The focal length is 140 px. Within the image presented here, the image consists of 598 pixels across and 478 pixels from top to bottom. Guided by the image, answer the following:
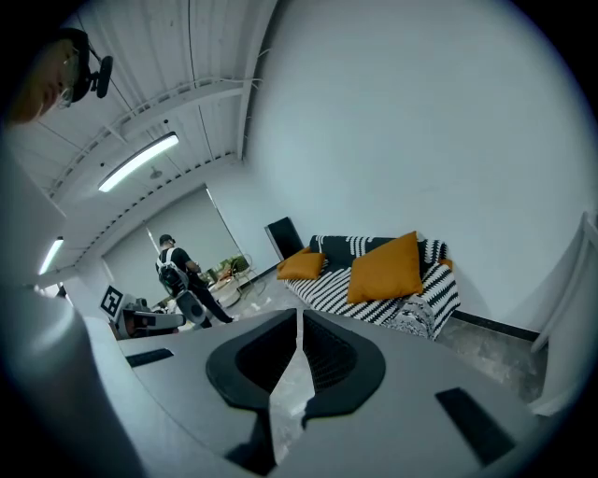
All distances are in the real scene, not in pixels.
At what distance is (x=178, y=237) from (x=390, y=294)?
11.757 ft

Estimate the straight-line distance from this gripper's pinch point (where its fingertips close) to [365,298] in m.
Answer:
0.882

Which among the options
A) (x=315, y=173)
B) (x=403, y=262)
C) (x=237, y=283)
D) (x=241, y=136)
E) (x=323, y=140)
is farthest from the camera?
(x=237, y=283)

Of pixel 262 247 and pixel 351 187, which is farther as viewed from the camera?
pixel 262 247

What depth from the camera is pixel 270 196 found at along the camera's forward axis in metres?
2.738

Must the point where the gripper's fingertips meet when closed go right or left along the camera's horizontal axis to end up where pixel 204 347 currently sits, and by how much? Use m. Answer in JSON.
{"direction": "left", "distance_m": 0.037}

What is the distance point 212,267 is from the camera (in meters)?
2.754

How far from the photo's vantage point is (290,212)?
7.508 ft

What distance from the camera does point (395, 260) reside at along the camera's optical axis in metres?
0.708

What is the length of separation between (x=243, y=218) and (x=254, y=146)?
58.22 inches

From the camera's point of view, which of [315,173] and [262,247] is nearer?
[315,173]

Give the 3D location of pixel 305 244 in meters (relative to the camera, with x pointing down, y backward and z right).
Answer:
(0.106, -2.423, 0.087)

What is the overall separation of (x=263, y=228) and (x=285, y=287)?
1.406 m

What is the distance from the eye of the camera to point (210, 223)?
9.018 ft

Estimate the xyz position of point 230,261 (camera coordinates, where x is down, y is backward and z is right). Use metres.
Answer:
(0.522, -2.896, -1.514)

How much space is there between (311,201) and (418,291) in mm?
1335

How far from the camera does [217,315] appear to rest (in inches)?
72.82

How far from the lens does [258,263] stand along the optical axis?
3.048 metres

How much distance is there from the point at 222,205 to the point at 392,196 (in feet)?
9.929

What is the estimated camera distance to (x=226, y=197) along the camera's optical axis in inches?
110.44

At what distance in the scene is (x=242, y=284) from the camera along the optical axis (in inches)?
110.74

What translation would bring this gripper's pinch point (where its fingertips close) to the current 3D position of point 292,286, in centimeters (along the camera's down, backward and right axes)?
(48.0, -141.6, -7.1)

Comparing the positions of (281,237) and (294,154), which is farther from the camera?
(281,237)

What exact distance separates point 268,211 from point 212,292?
2.067 metres

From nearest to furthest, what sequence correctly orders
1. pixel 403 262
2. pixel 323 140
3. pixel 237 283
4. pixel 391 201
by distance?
pixel 403 262, pixel 391 201, pixel 323 140, pixel 237 283

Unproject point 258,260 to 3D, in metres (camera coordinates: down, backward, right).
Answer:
(0.508, -3.048, -0.917)

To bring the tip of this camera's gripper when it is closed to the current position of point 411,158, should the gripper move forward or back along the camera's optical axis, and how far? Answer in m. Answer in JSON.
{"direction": "forward", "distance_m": 0.462}
